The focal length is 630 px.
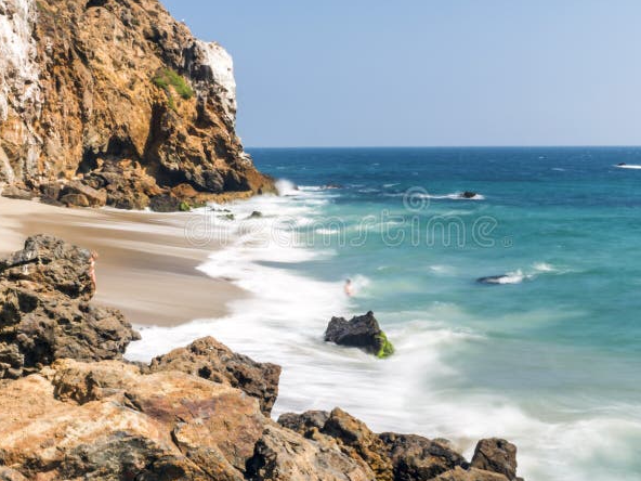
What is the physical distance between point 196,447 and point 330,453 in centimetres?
126

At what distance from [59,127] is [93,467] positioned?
36092mm

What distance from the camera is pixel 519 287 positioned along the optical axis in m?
22.2

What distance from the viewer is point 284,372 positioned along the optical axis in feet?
41.4

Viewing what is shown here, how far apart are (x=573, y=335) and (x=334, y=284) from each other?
845 cm

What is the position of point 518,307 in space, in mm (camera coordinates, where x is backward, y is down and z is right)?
(-19605, 2079, 6182)

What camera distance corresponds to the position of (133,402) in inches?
201

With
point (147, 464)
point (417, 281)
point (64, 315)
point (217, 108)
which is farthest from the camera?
point (217, 108)

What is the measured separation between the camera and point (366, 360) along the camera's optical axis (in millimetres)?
14359

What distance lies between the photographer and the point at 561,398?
12.5m

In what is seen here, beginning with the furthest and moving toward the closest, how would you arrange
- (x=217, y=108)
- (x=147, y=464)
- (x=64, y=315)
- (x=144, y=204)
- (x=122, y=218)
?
(x=217, y=108) → (x=144, y=204) → (x=122, y=218) → (x=64, y=315) → (x=147, y=464)

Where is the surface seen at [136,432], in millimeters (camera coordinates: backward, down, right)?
(-4649, 1372, -1309)

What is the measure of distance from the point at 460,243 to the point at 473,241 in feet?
3.42

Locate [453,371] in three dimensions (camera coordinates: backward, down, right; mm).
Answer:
(-14007, 2885, 2943)

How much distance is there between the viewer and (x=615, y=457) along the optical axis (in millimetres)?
10270

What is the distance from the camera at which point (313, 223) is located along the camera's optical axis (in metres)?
38.9

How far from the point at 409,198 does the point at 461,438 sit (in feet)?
161

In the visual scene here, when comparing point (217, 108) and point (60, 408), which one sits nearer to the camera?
point (60, 408)

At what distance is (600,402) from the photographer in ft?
40.7

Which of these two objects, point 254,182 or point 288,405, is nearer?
point 288,405

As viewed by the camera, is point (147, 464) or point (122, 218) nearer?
point (147, 464)

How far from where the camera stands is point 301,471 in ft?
15.8

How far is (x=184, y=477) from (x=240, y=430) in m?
0.68
